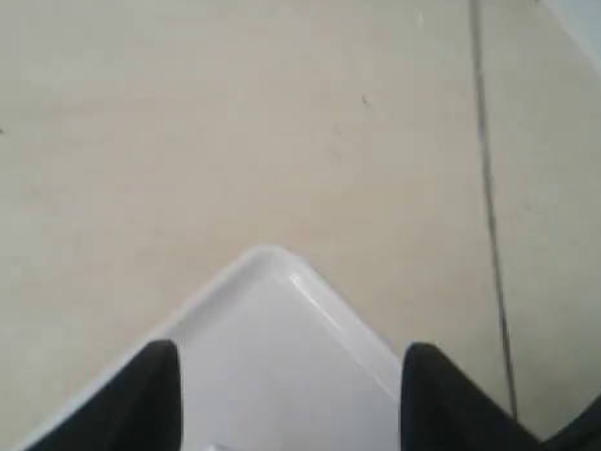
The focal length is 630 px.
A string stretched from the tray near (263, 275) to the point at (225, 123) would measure 0.130 meters.
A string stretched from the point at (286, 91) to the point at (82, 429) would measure 0.473 meters.
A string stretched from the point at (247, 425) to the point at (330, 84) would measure 0.323 meters.
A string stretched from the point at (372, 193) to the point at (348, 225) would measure 0.048 meters.
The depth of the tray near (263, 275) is 0.418 meters.
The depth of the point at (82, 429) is 0.084 meters.
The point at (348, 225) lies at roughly 0.486 meters from the camera.
